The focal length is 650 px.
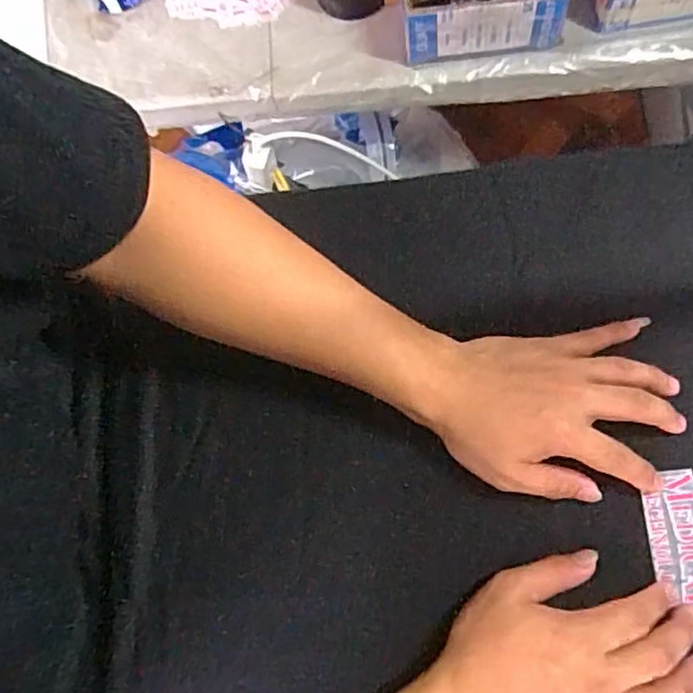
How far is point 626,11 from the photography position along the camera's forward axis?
606 mm

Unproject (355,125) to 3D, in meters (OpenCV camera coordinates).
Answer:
(0.020, -0.313, 0.902)

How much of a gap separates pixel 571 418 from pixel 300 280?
183 millimetres

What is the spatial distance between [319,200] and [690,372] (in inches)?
11.65

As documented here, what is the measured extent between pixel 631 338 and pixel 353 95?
40.1 cm

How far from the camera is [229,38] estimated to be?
2.300 feet

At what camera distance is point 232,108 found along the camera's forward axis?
688mm

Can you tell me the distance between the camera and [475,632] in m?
0.367

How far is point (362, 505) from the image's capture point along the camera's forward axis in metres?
0.453

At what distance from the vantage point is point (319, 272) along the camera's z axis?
39.3 centimetres

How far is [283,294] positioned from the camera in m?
0.380

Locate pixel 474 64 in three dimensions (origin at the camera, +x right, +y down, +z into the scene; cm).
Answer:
(13.6, -29.3, 64.5)

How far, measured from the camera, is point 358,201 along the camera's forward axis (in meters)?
0.486

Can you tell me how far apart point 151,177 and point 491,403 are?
0.230 metres

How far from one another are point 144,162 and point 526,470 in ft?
0.921

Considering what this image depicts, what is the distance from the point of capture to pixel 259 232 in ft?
1.242

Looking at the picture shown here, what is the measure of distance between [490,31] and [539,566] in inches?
19.54

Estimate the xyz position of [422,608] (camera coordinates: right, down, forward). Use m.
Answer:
(0.054, 0.172, 0.431)
